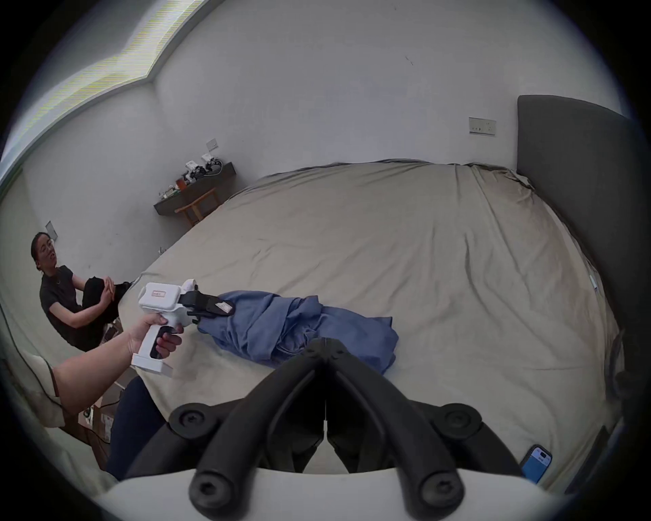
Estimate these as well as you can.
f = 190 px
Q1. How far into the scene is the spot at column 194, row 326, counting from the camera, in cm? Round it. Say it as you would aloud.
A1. Forty-three centimetres.

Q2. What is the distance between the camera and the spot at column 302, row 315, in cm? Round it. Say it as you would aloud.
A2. Thirty-one centimetres.

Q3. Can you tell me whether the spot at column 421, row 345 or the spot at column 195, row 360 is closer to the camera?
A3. The spot at column 421, row 345.

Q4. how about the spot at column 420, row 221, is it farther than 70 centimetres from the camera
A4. No.

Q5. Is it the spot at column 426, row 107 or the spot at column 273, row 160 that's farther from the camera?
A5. The spot at column 273, row 160.

